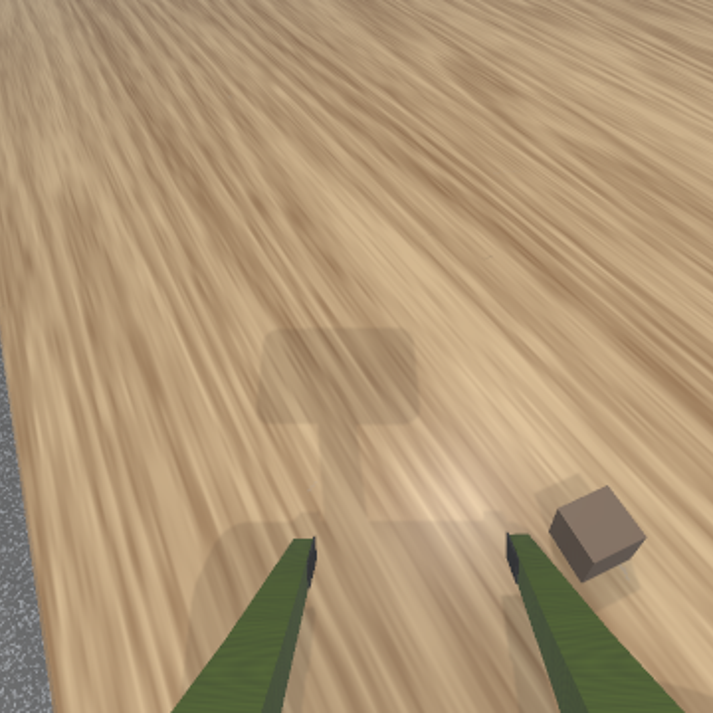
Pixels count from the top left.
From the fingertips, the distance to the block comes to 56 millimetres.
The depth of point (92,113) is 402 millimetres.
With the gripper as reference, point (92,113) sits to the left.
